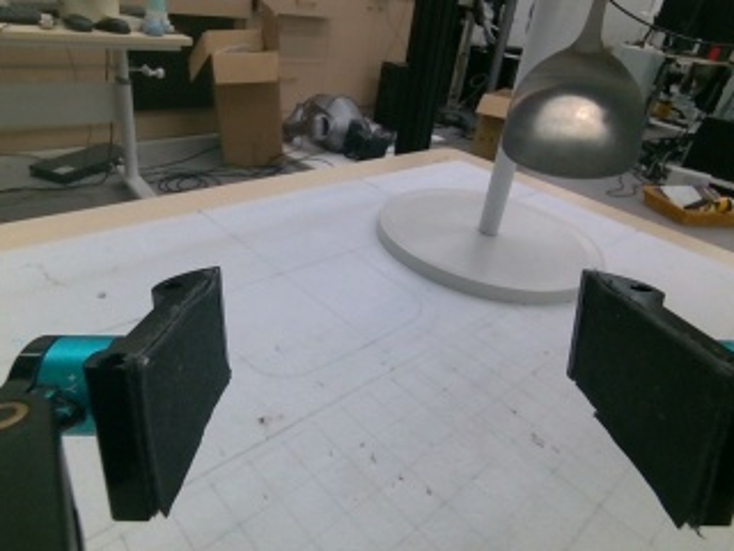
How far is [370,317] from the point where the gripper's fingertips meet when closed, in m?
0.232

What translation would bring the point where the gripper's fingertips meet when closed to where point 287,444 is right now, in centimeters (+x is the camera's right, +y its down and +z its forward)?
(-4.5, 7.6, 12.9)

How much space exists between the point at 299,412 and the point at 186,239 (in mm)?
207

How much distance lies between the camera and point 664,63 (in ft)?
12.969

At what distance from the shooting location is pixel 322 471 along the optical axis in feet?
0.759

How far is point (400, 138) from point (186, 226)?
1241 mm

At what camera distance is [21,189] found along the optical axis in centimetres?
185.0

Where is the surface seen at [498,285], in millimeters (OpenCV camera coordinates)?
(101, 8, 385)

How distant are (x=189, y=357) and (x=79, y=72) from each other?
226.5 cm

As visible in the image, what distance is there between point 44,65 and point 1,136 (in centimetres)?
43.8

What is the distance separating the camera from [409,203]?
0.508 metres

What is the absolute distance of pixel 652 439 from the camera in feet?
0.258

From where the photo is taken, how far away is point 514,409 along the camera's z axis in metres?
0.287

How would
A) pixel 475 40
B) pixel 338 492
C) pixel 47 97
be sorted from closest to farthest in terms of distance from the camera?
1. pixel 338 492
2. pixel 47 97
3. pixel 475 40

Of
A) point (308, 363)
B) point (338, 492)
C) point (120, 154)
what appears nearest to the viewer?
point (338, 492)

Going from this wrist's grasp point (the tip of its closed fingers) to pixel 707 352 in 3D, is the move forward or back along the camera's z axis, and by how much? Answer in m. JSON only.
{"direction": "back", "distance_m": 0.043}

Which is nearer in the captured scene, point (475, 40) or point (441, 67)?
point (441, 67)

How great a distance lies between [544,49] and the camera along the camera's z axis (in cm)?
38.0

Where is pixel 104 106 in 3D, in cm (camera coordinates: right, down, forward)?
(-96.7, -62.1, 178.1)

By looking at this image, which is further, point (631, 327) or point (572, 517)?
point (572, 517)

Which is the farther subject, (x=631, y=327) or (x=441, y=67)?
(x=441, y=67)

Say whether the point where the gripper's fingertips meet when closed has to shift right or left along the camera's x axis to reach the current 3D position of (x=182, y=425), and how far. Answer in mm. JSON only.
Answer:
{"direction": "left", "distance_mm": 36}

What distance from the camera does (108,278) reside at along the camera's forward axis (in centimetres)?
34.1

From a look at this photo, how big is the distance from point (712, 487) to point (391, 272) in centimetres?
33.9

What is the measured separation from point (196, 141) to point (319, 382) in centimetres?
253.2

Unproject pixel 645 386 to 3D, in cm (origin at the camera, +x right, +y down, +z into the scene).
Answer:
(4.4, 1.8, 8.1)

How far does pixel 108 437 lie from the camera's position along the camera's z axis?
0.216 ft
